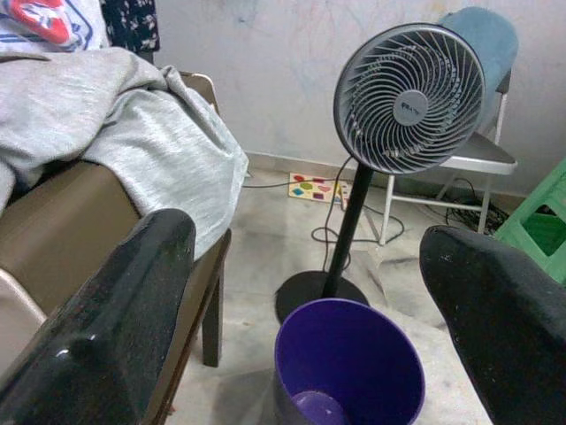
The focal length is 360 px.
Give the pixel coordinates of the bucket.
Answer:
[354, 354]

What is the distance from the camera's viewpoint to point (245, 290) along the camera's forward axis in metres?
1.074

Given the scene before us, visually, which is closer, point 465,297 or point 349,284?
point 465,297

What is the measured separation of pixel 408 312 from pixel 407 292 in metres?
0.080

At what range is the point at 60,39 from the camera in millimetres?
316

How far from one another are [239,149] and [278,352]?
37.3 centimetres

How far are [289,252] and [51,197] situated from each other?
3.398ft

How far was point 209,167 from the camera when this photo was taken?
323 mm

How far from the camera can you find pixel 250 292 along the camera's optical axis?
1.074 m

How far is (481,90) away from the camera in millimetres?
596

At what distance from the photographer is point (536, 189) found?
1.103 meters

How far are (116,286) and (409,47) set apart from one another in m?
0.622

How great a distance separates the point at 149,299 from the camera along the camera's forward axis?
0.069 m

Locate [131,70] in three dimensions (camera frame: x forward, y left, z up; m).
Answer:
(0.306, 0.131, 0.123)

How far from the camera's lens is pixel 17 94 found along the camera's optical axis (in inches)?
8.71

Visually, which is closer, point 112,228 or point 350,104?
point 112,228

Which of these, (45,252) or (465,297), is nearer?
(465,297)

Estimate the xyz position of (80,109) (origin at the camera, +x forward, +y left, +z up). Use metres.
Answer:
(0.247, 0.141, 0.072)
